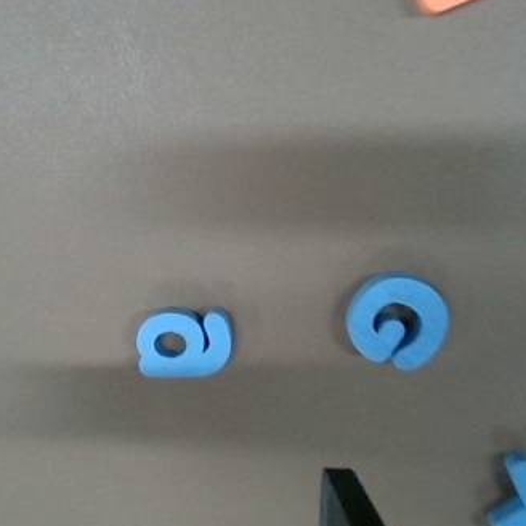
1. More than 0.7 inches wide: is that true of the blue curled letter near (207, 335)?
yes
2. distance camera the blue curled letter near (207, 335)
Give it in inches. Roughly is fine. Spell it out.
nine inches
